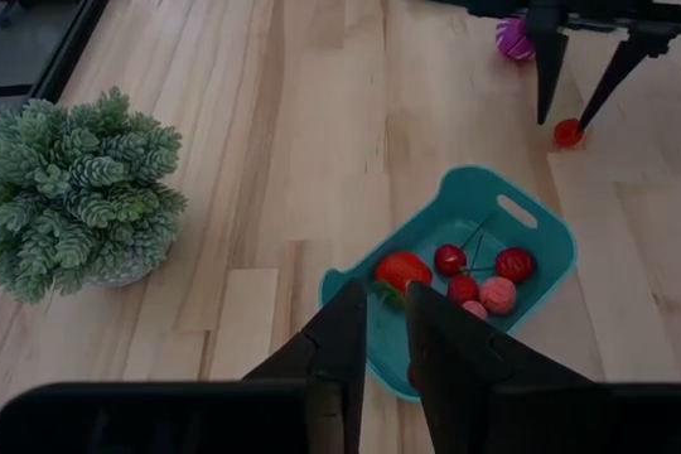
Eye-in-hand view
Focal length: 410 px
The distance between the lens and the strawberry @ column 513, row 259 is 29.2 centimeters.
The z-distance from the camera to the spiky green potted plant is 25.1 centimeters.
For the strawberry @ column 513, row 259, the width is 2.6 centimeters.
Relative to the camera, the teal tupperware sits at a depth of 30.9 centimeters.
